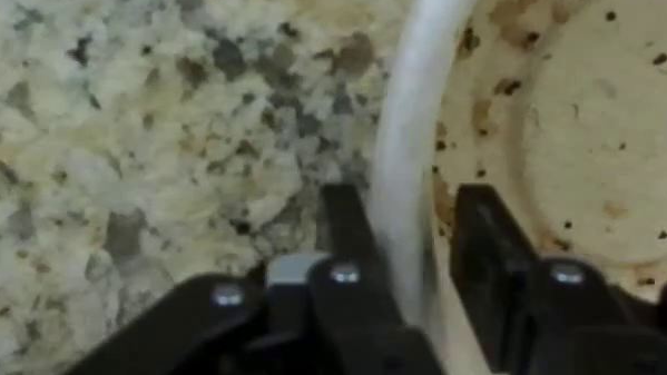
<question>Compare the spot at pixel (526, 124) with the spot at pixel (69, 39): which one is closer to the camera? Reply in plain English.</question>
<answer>That would be the spot at pixel (69, 39).</answer>
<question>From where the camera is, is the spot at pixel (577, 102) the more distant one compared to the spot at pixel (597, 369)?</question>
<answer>Yes</answer>
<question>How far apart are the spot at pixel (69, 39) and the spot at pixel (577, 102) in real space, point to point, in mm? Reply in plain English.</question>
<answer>122mm</answer>
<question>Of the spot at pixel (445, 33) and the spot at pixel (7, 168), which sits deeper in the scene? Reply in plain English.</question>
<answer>The spot at pixel (7, 168) is farther.</answer>
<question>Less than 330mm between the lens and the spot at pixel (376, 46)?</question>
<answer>Yes</answer>
